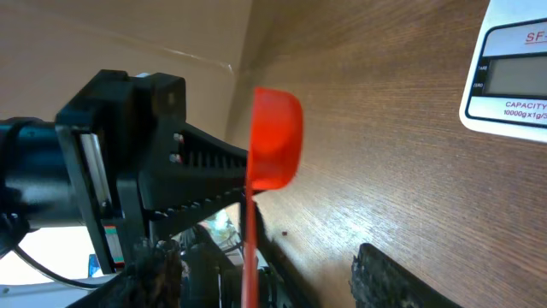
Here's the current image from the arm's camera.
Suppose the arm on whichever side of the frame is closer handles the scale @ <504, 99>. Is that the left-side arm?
no
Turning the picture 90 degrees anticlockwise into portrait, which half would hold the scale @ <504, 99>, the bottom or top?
top
